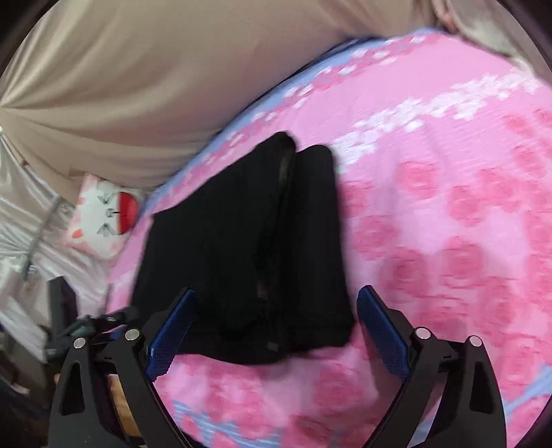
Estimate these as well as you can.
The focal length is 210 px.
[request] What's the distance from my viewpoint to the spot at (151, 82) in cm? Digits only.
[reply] 36.1
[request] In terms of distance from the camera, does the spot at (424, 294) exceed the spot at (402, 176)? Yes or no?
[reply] no
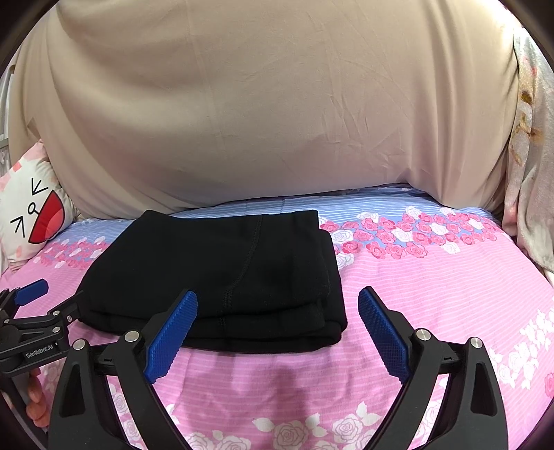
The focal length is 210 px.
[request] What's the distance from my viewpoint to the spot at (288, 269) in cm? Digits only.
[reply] 18.2
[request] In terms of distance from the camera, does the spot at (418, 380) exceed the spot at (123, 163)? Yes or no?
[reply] no
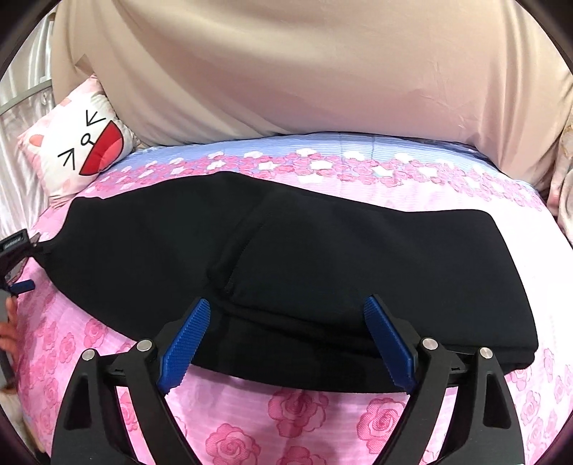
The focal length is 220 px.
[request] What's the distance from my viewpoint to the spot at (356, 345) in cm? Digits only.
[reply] 12.0
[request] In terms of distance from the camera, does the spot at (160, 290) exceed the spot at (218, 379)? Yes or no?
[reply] yes
